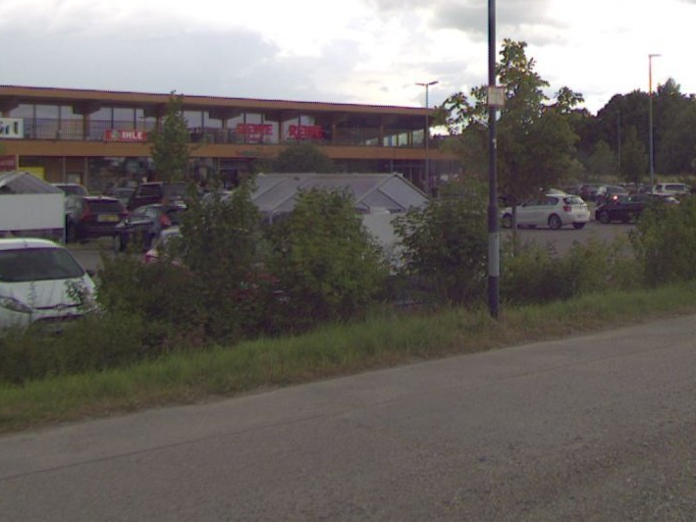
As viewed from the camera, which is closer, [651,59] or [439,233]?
[439,233]

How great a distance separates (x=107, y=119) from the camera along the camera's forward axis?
2988 inches

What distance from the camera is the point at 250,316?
13.3 m

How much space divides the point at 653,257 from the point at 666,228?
0.68 meters

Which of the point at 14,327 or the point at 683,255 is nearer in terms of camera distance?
the point at 14,327

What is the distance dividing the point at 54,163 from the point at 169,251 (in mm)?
57389

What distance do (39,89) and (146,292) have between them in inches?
2481

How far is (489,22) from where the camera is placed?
983 centimetres

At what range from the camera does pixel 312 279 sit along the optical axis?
468 inches

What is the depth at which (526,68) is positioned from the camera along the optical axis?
16301 millimetres

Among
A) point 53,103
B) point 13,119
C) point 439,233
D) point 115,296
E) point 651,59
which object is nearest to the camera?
point 115,296

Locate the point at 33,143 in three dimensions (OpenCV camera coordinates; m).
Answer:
(-19.96, -7.39, 64.44)

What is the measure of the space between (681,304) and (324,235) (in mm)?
4225

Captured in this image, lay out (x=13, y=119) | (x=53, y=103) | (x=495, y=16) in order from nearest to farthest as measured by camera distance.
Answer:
(x=495, y=16)
(x=13, y=119)
(x=53, y=103)

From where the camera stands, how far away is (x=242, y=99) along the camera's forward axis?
79.5 meters

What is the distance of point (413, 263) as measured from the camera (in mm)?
13669

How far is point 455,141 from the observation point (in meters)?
16.6

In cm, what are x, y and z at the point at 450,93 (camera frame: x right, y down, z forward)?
(179, -279, 1671)

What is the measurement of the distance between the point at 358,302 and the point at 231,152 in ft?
202

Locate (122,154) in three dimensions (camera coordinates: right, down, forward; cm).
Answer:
(-1524, -710, 6788)

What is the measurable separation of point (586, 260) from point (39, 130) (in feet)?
215

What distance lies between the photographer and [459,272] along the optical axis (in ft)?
44.6

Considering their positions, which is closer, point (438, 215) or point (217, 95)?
point (438, 215)
